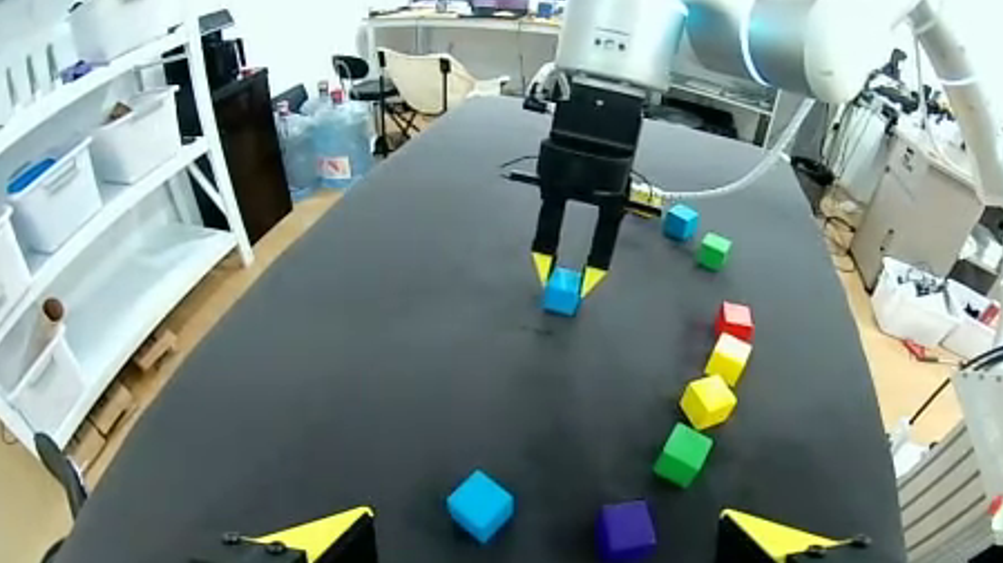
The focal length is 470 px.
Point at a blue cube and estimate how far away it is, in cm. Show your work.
Location: (481, 503)
Endpoints: (459, 488), (501, 525)
Apparent span = √((501 − 459)² + (525 − 488)²) = 56 px
Real span ≈ 3.5 cm
Depth = focal length × real span / apparent span = 470 × 3.5 / 56 = 29.4 cm
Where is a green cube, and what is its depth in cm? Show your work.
Location: (684, 456)
Endpoints: (670, 482), (695, 432)
Apparent span = √((695 − 670)² + (482 − 432)²) = 56 px
Real span ≈ 4.0 cm
Depth = focal length × real span / apparent span = 470 × 4.0 / 56 = 33.6 cm
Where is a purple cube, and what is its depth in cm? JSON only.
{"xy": [624, 523], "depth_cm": 27.7}
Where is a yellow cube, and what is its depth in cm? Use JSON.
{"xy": [709, 401], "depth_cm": 35.0}
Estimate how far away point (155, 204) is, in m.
1.430
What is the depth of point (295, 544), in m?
0.084
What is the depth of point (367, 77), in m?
2.089
